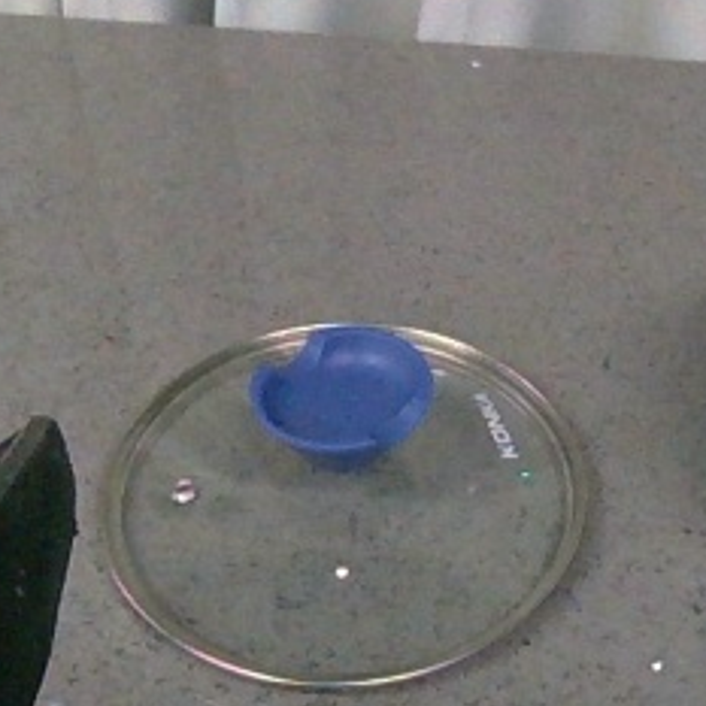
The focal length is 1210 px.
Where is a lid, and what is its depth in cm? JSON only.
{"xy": [346, 507], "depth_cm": 42.1}
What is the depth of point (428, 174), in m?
0.618
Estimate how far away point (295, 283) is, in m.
0.536
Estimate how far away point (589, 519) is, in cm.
41.9
